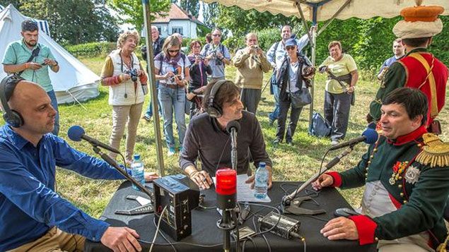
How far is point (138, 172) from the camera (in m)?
2.221
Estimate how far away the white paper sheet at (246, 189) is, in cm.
212.7
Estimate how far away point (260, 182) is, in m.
2.160
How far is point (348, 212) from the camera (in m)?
1.818
